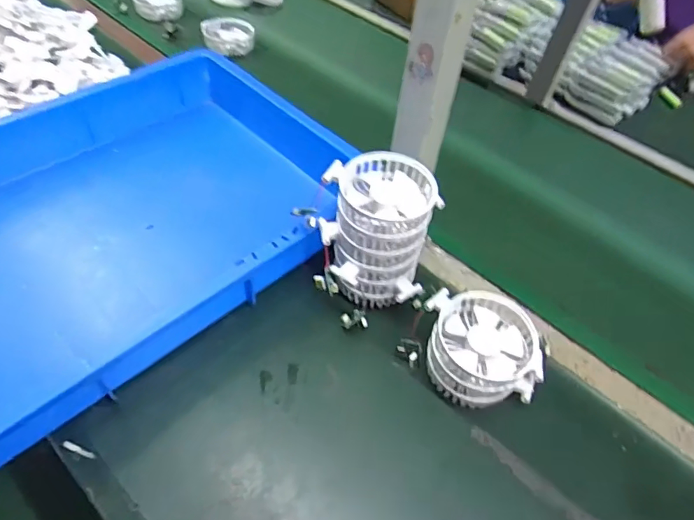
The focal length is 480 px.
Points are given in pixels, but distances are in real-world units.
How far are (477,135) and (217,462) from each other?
0.725 m

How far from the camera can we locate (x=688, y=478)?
0.420 meters

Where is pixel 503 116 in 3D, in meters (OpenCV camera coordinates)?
(0.283, -0.260, 0.862)

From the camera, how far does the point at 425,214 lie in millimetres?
433

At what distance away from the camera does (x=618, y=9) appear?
90.6 cm

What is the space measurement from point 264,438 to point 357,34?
0.760m

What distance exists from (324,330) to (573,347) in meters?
0.260

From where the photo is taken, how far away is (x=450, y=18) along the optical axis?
0.390m

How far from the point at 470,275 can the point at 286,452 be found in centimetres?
28.9

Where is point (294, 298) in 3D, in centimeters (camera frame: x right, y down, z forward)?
(-5.9, 4.2, 52.9)

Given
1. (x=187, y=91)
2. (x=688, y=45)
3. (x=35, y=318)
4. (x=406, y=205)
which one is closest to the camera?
(x=406, y=205)

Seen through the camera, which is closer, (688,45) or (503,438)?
(503,438)

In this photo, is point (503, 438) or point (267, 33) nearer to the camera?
point (503, 438)

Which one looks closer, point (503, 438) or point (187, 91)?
point (503, 438)

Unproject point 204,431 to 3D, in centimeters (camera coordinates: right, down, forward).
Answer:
(-13.1, 15.8, 43.8)

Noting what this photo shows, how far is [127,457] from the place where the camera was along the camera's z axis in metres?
0.416

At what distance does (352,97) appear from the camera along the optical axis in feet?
2.538

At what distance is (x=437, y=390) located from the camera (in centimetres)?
46.7

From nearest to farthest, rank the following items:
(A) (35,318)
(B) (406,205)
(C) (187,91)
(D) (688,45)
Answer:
(B) (406,205) → (A) (35,318) → (C) (187,91) → (D) (688,45)

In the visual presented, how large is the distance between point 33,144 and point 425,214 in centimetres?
49.8

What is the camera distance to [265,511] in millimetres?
401

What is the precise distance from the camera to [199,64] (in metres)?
0.682

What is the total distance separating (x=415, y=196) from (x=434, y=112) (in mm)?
82
